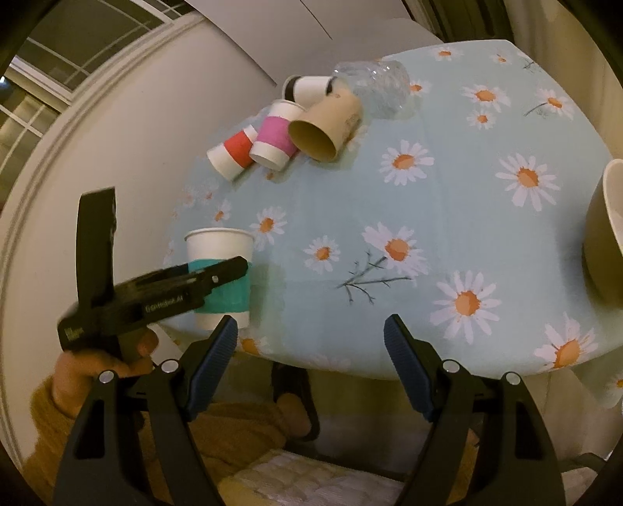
For the point at (407, 335) versus the point at (386, 218), closer to the camera is the point at (407, 335).
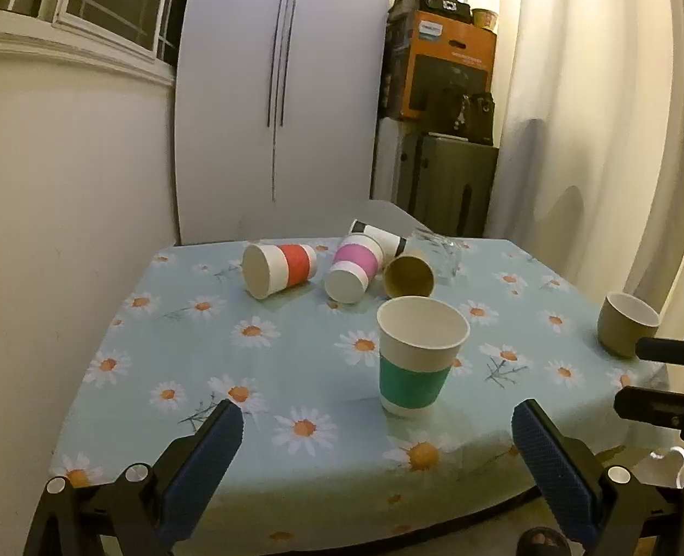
For the point at (510, 164) versus the point at (398, 269), closer to the camera is the point at (398, 269).
